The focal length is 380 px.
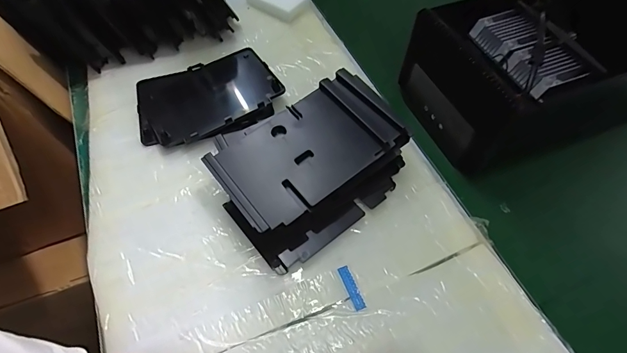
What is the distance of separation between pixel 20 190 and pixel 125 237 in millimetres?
146

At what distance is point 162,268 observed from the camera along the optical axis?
42.6 centimetres

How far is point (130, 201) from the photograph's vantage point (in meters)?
0.475

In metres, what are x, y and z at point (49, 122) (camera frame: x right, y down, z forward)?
(-0.389, -0.080, 0.550)

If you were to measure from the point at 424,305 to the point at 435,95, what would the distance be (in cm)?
27.7

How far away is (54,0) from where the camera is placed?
1.678ft

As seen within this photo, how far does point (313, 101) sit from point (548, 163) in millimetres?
343

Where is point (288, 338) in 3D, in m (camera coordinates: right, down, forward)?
(-0.026, 0.166, 0.385)

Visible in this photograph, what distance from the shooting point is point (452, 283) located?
41.7 cm

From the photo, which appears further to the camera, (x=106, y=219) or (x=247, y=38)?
(x=247, y=38)

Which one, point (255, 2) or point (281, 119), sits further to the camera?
point (255, 2)

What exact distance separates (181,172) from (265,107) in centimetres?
14.3

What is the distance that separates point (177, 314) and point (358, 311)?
194mm

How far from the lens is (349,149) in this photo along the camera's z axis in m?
0.441

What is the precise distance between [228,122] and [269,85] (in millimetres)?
85

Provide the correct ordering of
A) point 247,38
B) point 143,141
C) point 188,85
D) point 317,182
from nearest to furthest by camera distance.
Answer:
point 317,182 → point 143,141 → point 188,85 → point 247,38

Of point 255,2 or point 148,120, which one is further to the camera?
point 255,2

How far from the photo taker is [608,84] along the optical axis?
44.2cm

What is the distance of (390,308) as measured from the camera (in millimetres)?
399

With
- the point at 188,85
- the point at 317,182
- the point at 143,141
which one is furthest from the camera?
the point at 188,85

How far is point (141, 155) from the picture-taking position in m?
0.513

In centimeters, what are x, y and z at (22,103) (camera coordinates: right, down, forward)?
(-40.1, -10.0, 51.2)

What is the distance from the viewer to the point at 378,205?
1.518 ft
